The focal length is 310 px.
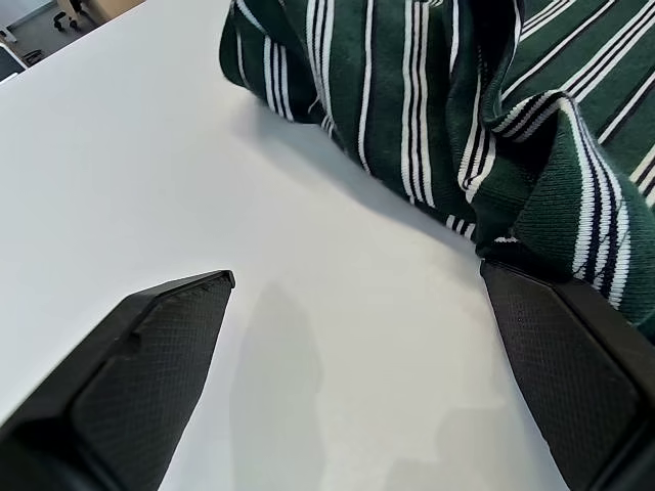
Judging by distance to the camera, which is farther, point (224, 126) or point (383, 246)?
point (224, 126)

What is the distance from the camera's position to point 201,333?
84mm

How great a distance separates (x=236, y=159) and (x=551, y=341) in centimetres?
16.1

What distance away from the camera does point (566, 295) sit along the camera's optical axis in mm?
66

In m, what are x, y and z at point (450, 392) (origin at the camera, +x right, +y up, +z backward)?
(0.034, -0.040, -0.094)

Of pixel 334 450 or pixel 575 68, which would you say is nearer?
pixel 334 450

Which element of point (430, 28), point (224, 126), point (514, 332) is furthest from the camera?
point (224, 126)

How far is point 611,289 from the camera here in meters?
0.07

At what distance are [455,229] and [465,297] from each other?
0.091 feet

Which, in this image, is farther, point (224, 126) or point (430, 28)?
point (224, 126)

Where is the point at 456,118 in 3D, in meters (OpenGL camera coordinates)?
(0.038, 0.046, -0.099)

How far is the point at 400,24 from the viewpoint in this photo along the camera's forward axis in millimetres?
116

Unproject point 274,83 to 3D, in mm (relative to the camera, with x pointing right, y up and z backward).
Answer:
(-32, 92, -159)

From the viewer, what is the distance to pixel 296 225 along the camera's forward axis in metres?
0.14

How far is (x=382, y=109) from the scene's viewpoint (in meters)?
0.12

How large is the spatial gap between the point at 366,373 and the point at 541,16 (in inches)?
8.06

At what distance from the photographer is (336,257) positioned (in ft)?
0.42

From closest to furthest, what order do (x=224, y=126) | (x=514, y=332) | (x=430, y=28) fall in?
(x=514, y=332) < (x=430, y=28) < (x=224, y=126)

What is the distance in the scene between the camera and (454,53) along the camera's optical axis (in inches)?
3.78

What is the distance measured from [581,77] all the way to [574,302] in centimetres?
12.9

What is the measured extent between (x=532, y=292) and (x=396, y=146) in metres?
0.08

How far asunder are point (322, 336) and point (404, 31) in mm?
117

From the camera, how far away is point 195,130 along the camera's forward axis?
187 millimetres
